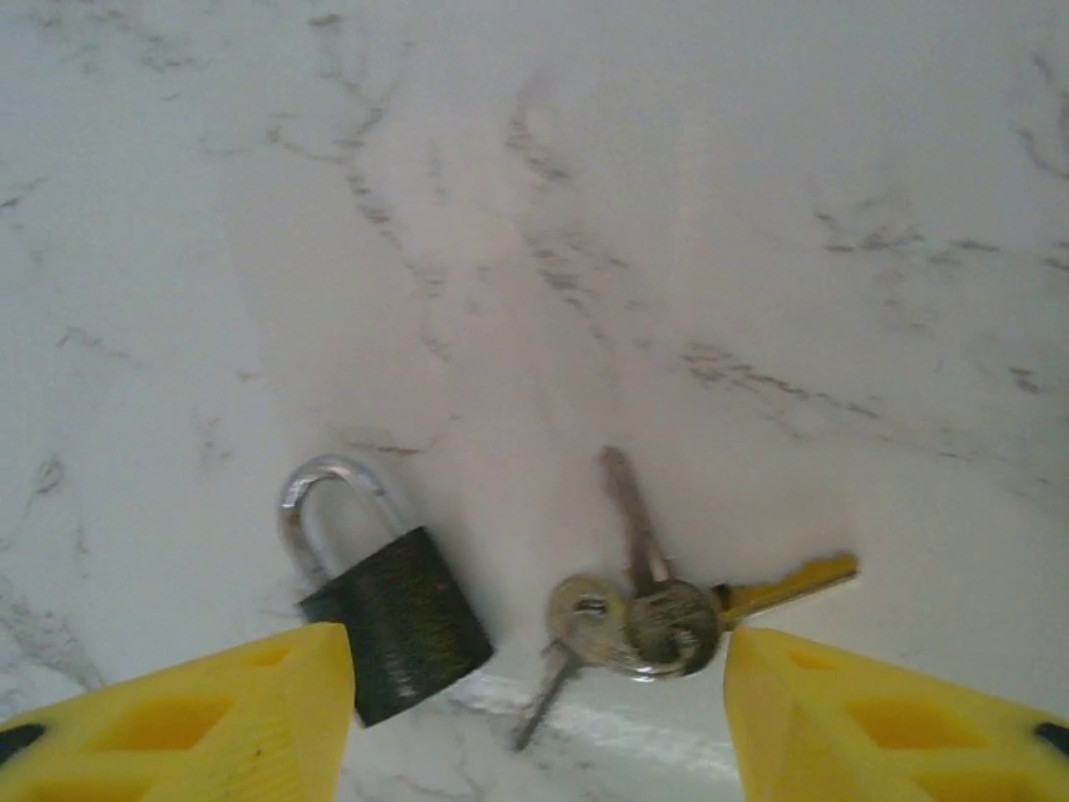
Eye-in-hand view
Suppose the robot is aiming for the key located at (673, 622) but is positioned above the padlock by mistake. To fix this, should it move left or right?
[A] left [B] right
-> [B]
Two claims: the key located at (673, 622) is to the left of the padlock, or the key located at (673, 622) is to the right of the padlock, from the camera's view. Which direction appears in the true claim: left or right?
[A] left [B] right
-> [B]
